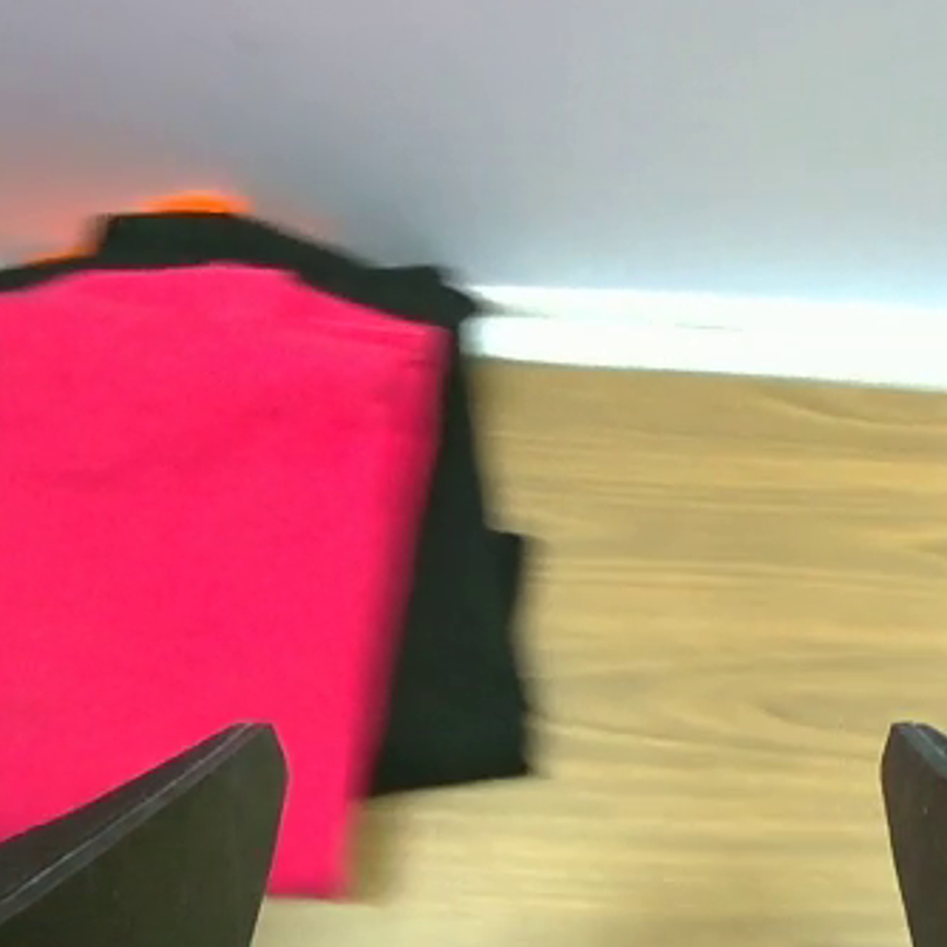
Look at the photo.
[request] In this wrist-cam shot, is the red shirt at [24, 571] on the left or the right side of the fingers? Tell me briefly.
[reply] Should be left.
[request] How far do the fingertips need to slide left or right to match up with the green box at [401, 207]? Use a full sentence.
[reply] I can't tell, because I don't see any green box.
[request] is the folded black t-shirt at [455, 645] on the gripper's right side
True or false?
[reply] false
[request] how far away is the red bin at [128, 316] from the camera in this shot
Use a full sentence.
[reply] I don't see the red bin anywhere in the frame.
